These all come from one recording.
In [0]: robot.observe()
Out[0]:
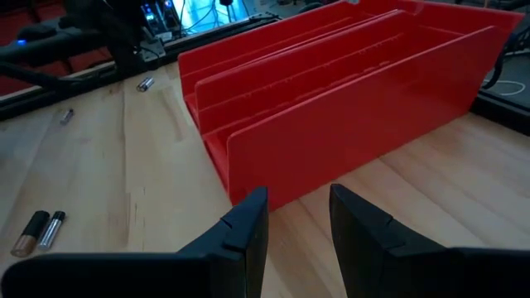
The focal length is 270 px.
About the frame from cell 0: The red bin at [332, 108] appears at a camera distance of 20.1 centimetres.
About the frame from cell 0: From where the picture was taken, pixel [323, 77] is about 29.4 centimetres away.
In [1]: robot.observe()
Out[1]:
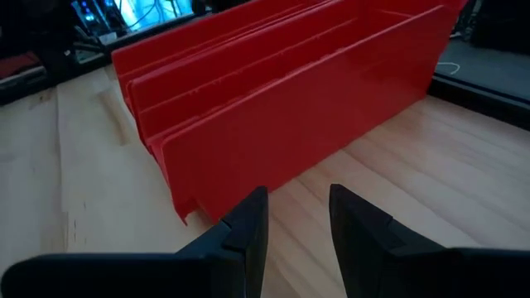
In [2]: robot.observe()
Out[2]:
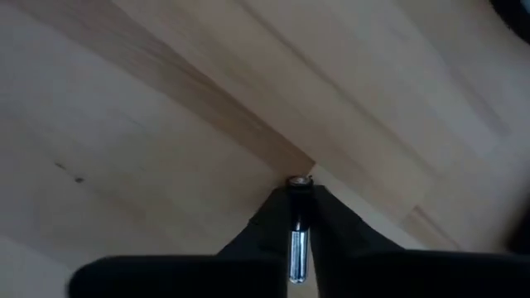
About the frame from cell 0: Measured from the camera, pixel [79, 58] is 86.7 centimetres away.
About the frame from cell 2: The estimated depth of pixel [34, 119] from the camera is 8.5 centimetres.
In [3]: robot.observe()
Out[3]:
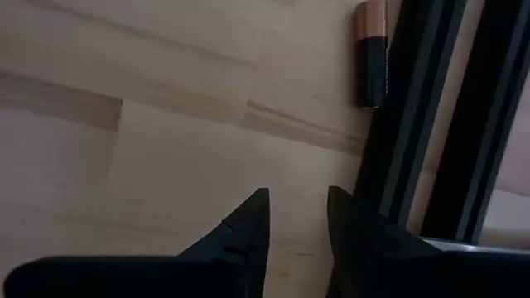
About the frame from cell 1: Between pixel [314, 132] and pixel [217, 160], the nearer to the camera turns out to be pixel [217, 160].
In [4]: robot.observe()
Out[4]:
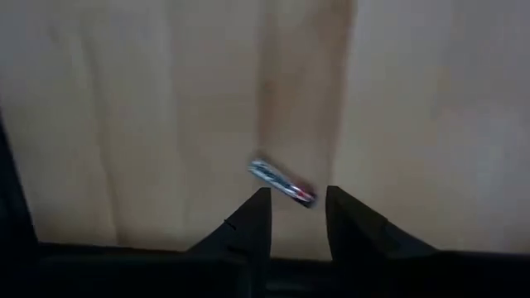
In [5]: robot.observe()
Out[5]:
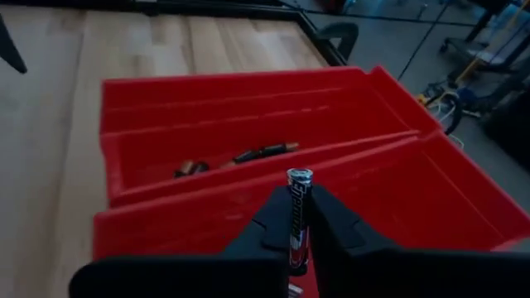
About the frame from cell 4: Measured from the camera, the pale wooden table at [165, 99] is 15.0 centimetres away.
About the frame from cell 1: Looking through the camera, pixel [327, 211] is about 21.2 centimetres away.
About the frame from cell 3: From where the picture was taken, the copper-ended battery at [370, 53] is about 12.4 centimetres away.
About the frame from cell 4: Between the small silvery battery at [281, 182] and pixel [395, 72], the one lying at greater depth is the small silvery battery at [281, 182].
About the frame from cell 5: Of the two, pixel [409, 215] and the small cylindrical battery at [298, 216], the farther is pixel [409, 215].
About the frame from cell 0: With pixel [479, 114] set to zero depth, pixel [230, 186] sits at -9.1 centimetres.
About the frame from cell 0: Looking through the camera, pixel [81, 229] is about 27.5 centimetres away.
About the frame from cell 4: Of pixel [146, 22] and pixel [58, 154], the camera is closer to pixel [146, 22].
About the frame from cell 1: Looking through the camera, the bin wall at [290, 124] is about 19.9 centimetres away.
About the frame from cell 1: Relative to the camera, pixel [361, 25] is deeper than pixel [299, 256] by 13.0 centimetres.
